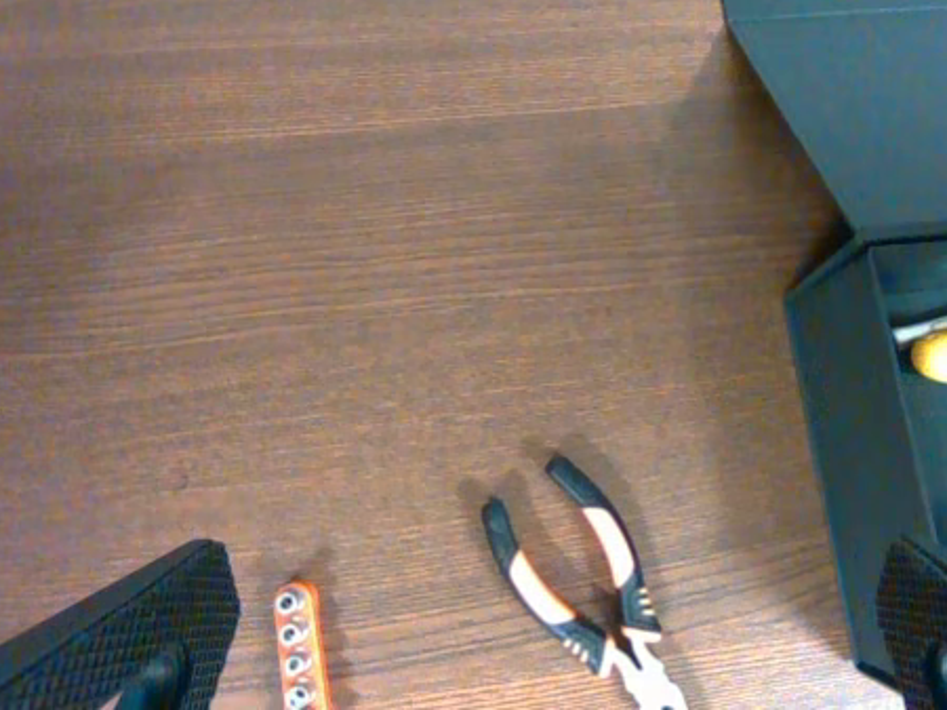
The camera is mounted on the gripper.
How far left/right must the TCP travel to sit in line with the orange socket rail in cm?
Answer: left: 11.0 cm
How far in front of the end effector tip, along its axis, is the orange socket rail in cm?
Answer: roughly 12.5 cm
